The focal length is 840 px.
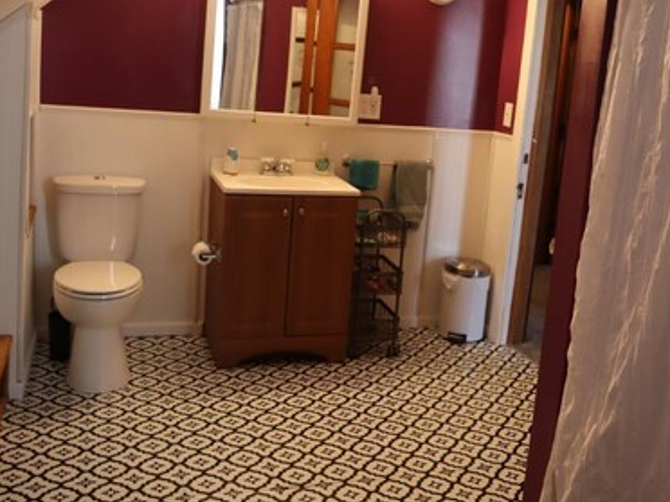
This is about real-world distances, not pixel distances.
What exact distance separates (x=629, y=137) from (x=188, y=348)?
8.96ft

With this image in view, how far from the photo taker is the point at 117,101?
3934 millimetres

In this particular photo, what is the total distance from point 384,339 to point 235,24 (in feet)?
5.62

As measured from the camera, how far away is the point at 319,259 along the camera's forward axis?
152 inches

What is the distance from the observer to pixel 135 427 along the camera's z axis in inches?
128

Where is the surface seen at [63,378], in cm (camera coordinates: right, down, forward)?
(-112, 53, 367)

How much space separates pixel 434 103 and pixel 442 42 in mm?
316

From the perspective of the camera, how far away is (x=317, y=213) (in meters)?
3.80

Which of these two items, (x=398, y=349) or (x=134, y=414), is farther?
(x=398, y=349)

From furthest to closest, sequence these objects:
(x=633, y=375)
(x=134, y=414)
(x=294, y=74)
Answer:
(x=294, y=74), (x=134, y=414), (x=633, y=375)

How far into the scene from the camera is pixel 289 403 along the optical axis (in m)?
3.54

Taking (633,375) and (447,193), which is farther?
(447,193)

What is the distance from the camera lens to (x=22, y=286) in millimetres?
3347

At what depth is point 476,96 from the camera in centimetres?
440

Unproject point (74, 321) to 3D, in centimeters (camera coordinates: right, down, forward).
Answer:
(-103, 28, 349)

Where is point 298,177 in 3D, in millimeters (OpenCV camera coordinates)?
(-175, -360, 4115)

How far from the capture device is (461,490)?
289 cm

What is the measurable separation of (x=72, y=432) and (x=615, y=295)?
2.12 meters

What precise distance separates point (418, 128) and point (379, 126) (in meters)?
0.22

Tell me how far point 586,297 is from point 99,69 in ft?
8.77

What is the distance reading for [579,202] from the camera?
2210 mm

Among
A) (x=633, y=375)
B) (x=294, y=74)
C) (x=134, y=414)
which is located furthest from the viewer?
(x=294, y=74)

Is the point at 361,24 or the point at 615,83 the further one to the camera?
the point at 361,24
